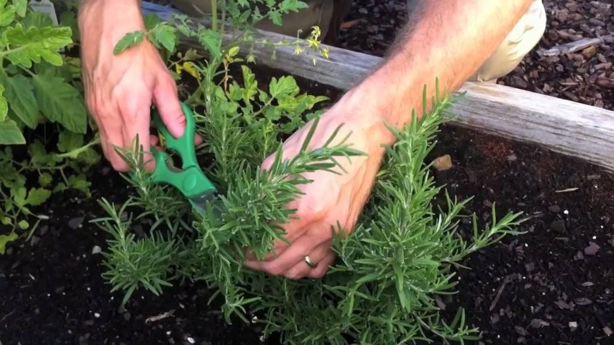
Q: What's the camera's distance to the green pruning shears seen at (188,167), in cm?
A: 90.3 cm
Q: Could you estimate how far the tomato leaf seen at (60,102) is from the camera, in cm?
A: 97.6 cm
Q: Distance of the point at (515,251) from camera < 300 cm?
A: Yes
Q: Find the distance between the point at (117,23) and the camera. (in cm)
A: 96.7 cm
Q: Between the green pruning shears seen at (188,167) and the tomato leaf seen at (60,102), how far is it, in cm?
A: 16.8 cm
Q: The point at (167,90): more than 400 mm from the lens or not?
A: Yes
